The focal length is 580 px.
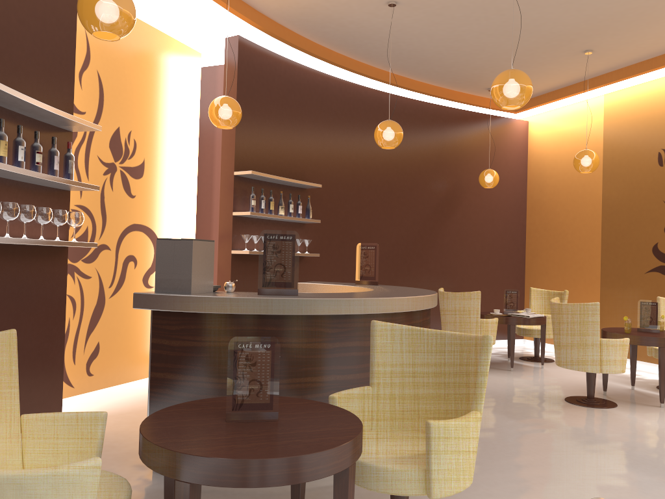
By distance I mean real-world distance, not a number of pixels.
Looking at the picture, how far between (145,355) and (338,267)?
2.77 m

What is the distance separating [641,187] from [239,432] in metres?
7.42

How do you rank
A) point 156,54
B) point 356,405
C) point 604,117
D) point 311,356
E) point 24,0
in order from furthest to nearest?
point 604,117 > point 156,54 > point 24,0 > point 311,356 > point 356,405

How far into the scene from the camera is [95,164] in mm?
5536

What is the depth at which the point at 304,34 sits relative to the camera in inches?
269

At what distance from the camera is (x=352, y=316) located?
364 centimetres

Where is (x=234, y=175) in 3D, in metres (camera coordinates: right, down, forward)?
(-1.08, -0.81, 6.36)

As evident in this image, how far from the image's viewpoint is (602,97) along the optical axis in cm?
845

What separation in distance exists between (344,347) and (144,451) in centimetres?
173

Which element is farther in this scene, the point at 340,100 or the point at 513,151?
the point at 513,151

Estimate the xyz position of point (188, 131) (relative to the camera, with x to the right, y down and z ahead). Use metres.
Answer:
(-1.71, -1.39, 6.80)

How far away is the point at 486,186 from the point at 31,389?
669 cm

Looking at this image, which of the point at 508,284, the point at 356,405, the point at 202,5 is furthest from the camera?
the point at 508,284

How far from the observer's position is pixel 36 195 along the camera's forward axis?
13.1 ft

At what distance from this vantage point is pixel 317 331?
3.53m

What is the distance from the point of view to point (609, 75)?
783 cm

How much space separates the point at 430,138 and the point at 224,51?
3.42 m

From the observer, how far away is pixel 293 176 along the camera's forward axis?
7184 mm

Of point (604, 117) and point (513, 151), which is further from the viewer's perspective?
point (513, 151)

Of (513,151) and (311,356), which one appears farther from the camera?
(513,151)

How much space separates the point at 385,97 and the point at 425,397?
20.2 ft

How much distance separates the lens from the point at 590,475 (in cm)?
370

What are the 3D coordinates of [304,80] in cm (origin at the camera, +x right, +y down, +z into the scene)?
(-36, -215, 732)
